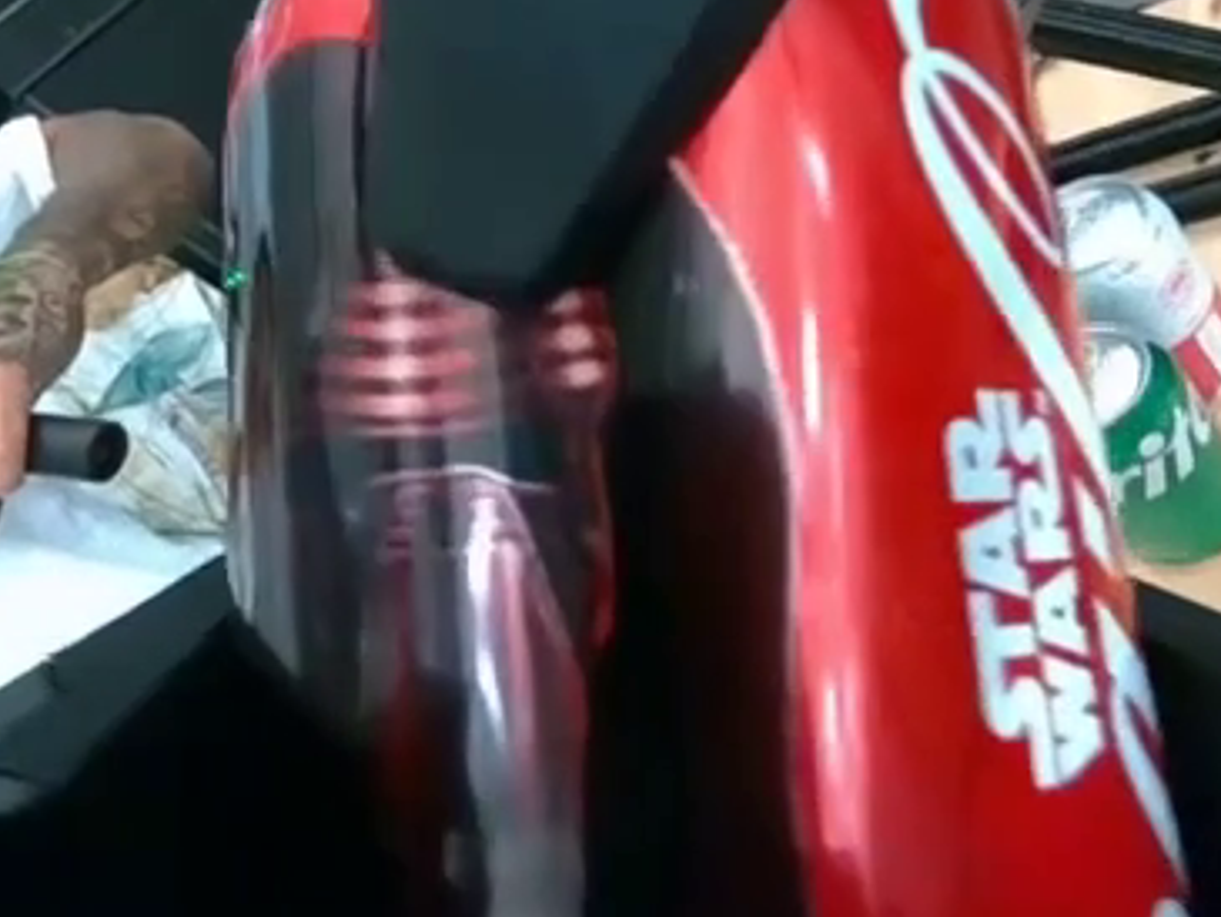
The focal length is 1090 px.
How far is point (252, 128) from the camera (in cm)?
8.1
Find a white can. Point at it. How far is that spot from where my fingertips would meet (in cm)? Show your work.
Where the fingertips would meet: at (674, 567), depth ≈ 10.9 cm
White can: at (1145, 286), depth ≈ 46.4 cm
Forward = object depth - fingertip depth = 46.4 - 10.9 = 35.5 cm
Right of the fingertips ≈ 23.7 cm
Down from the fingertips ≈ -6.0 cm
Straight-line distance = √(forward² + right² + down²) = √(35.5² + 23.7² + (-6.0)²) = 43.1 cm
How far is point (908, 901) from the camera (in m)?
0.061
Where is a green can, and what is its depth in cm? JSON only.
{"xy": [1185, 480], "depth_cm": 44.0}
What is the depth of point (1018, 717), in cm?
6.4
